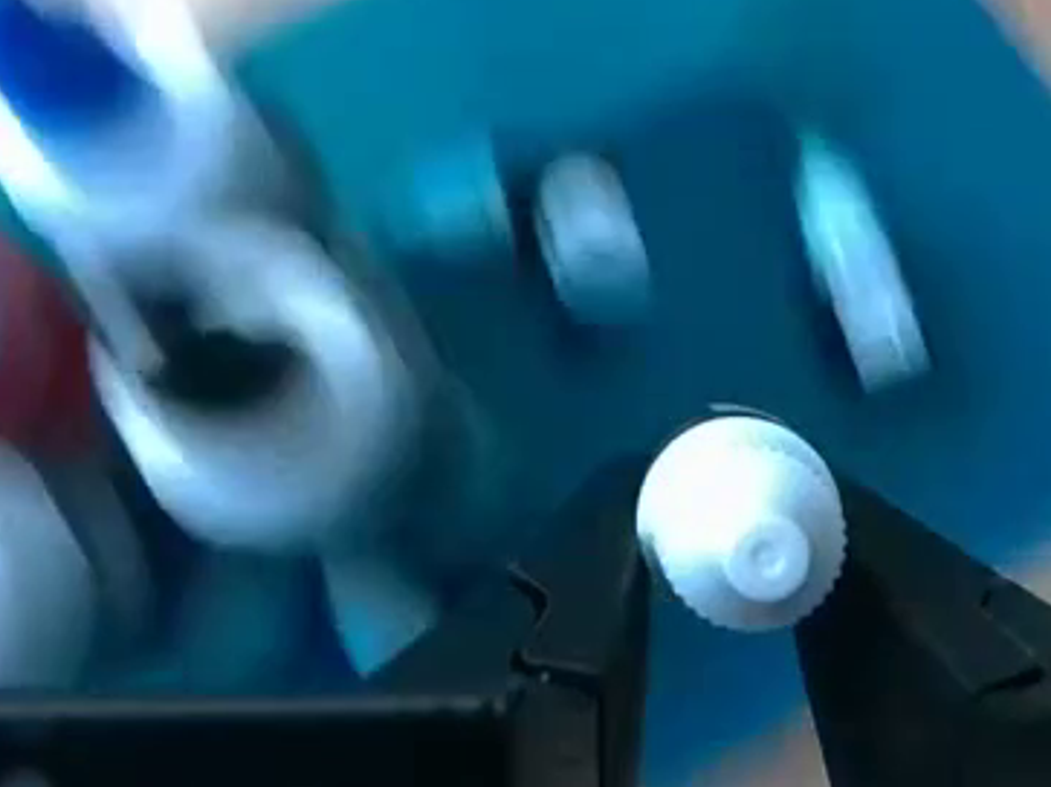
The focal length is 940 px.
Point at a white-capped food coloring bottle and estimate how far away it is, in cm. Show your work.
Pixel: (736, 519)
Opposite edges: (665, 577), (826, 470)
Size in the image = √((826 - 665)² + (577 - 470)²) = 193 px
Physical size ≈ 1.6 cm
Depth = focal length · physical size / size in the image = 940 · 1.6 / 193 = 7.8 cm
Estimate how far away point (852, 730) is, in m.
0.081
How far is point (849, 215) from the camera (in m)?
0.186
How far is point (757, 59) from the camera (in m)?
0.203
